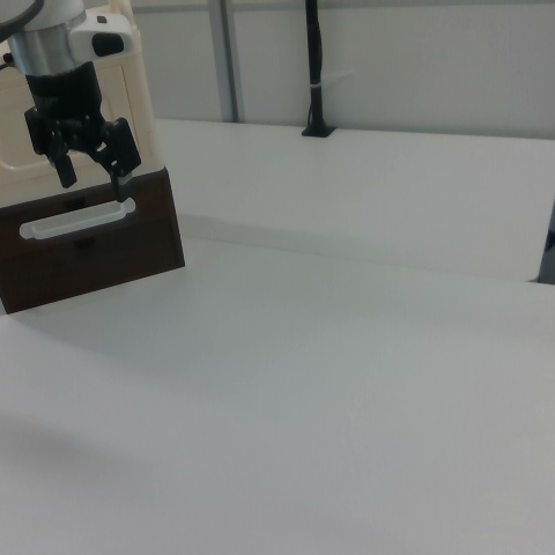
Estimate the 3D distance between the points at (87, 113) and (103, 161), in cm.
5.9
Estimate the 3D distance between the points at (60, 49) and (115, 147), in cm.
11.9
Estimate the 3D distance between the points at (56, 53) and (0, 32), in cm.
8.4
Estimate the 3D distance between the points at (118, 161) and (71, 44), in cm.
13.6
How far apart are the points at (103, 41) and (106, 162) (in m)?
0.137
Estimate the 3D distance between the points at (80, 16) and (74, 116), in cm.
10.5
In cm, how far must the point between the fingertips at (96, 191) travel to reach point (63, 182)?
4.7
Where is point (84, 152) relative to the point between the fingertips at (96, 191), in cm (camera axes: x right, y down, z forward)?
-0.5, -4.0, -5.2
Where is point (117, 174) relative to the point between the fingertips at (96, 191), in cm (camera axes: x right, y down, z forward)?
3.5, -1.3, -6.0
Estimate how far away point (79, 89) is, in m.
0.762
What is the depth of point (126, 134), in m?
0.793
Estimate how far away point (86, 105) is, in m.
0.776
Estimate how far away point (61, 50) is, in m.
0.726
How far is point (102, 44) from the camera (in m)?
0.740
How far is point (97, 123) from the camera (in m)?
0.798
